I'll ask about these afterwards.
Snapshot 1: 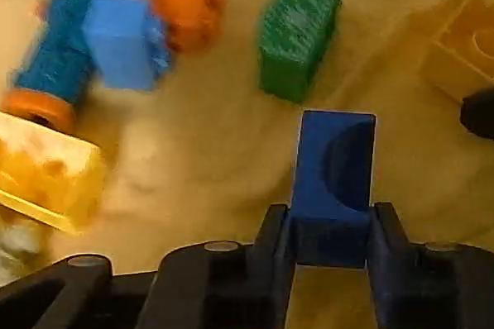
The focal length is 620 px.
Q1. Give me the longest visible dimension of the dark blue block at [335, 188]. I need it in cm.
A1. about 3.8 cm

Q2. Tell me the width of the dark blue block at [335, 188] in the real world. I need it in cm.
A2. about 1.8 cm

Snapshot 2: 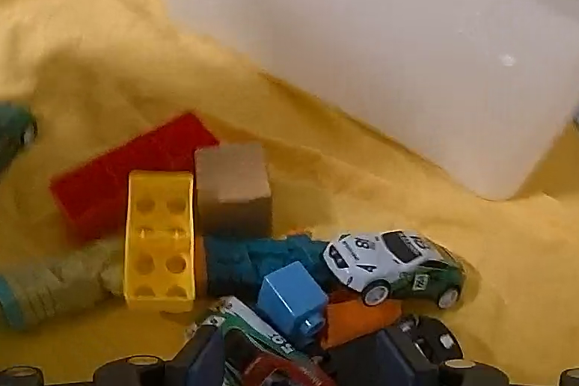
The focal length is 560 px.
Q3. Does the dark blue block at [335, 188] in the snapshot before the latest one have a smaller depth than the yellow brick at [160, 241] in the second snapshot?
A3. yes

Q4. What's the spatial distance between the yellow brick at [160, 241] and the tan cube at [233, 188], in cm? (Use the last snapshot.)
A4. about 3.8 cm

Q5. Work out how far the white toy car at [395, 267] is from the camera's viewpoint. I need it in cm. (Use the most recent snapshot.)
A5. about 20.3 cm

